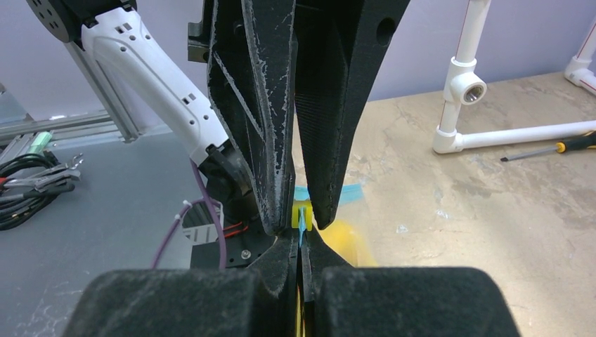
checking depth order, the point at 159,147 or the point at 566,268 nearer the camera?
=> The point at 566,268
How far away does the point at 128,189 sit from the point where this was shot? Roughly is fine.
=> Approximately 558 mm
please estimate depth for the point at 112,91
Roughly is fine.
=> Approximately 600 mm
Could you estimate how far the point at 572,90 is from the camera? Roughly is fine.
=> Approximately 645 mm
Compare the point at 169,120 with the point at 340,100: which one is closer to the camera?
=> The point at 340,100
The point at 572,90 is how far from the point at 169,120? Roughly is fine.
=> Approximately 795 mm
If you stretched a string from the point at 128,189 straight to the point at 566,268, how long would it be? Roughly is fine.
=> Approximately 685 mm
